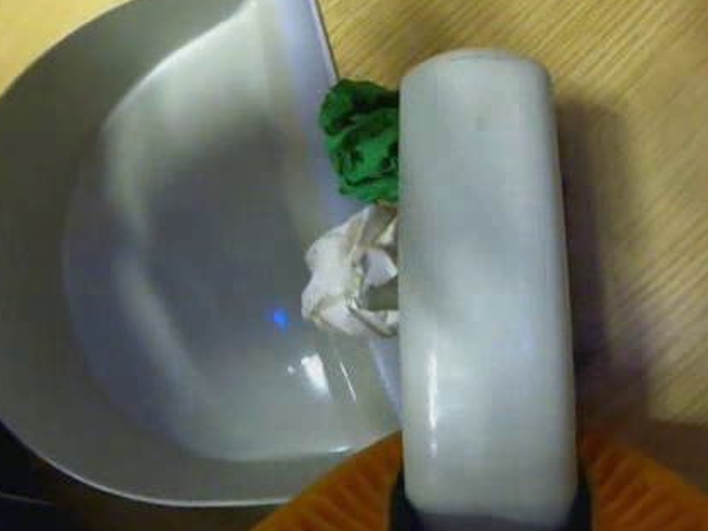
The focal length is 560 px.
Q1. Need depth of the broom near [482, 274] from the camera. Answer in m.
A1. 0.109 m

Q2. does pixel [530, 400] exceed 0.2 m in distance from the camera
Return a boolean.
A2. false

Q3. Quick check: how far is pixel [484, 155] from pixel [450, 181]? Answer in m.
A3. 0.010 m

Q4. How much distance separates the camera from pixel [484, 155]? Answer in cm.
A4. 11.0 cm

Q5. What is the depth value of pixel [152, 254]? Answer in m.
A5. 0.223 m

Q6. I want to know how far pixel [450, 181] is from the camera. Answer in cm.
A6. 11.2 cm

